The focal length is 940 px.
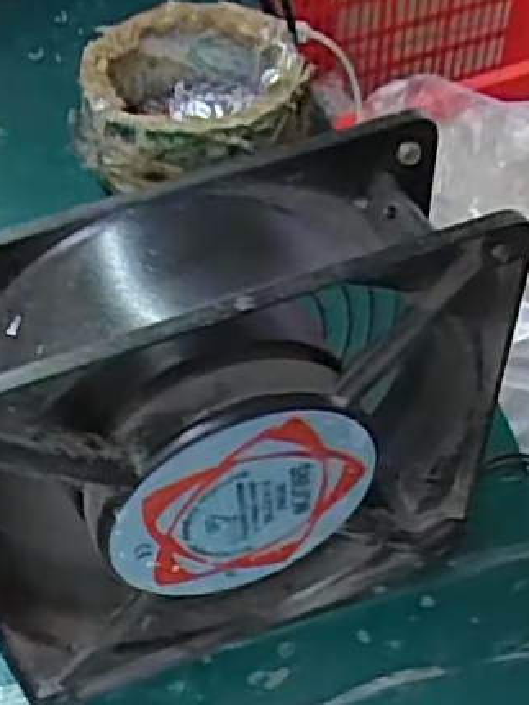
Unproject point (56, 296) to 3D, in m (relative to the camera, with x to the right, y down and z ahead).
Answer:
(-0.038, -0.010, 0.172)

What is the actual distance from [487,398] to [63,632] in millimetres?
113

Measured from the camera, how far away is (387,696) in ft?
0.771

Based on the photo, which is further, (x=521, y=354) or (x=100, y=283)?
(x=521, y=354)

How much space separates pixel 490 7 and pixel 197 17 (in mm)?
1362

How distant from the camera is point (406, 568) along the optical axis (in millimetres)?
256

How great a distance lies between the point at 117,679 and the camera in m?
0.237

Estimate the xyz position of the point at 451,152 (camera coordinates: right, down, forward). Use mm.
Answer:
(160, -172, 831)

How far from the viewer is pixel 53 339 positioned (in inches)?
6.59

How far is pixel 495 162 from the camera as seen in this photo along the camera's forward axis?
82.2 cm

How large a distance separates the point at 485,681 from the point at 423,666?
15mm

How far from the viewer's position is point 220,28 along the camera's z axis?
0.372 metres

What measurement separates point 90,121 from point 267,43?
7.6 centimetres

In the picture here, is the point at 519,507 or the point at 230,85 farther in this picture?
the point at 230,85

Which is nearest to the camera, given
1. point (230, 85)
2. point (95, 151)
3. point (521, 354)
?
point (95, 151)

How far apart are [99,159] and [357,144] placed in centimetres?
17.1

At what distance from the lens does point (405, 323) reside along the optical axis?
18.3 cm

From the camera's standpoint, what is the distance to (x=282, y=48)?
359 millimetres

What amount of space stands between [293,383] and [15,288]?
0.057 metres

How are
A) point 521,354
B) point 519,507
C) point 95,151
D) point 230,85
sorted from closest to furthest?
point 519,507 < point 95,151 < point 230,85 < point 521,354

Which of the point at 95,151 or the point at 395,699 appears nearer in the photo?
the point at 395,699

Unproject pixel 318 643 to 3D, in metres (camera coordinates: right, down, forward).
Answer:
(0.014, 0.076, 0.245)

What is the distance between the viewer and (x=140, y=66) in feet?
1.257
